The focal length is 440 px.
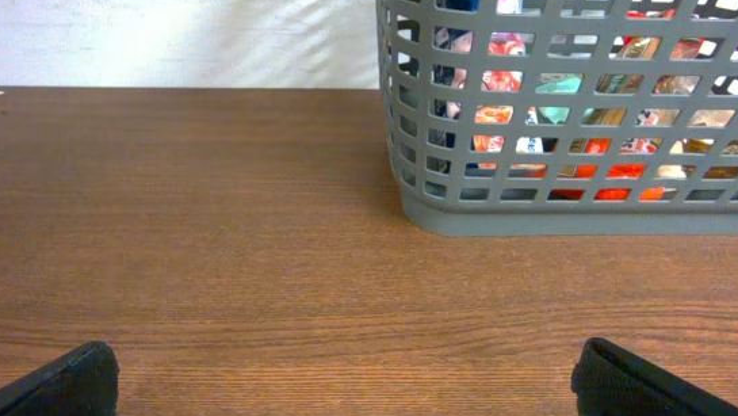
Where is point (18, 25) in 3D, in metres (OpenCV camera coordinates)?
(-0.440, -0.229, 0.539)

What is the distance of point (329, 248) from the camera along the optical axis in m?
0.353

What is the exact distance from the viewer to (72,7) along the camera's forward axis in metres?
0.530

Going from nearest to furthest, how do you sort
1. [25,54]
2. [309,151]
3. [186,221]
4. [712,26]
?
[712,26], [186,221], [309,151], [25,54]

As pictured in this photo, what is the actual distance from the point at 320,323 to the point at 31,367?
175mm

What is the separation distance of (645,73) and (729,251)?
0.208 m

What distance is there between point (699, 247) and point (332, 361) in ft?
1.062

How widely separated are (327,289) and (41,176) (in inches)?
12.39

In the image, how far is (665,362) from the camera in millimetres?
282

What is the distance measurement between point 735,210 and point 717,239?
0.104ft

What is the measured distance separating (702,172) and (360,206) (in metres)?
0.264

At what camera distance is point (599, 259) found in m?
0.355

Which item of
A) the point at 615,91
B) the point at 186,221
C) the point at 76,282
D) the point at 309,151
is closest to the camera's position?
the point at 615,91

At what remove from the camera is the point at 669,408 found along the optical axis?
67mm

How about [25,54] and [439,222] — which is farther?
[25,54]

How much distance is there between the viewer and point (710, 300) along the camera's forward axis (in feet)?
1.067

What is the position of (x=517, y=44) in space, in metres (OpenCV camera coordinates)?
(0.089, -0.099, 0.266)

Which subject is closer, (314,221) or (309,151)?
(314,221)

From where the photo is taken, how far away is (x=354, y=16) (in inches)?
21.71

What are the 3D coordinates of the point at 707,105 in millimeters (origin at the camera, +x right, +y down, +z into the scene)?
(216, -66, 282)

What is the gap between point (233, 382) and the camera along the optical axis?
0.846ft

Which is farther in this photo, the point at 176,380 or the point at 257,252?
the point at 257,252

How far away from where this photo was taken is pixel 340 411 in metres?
0.247
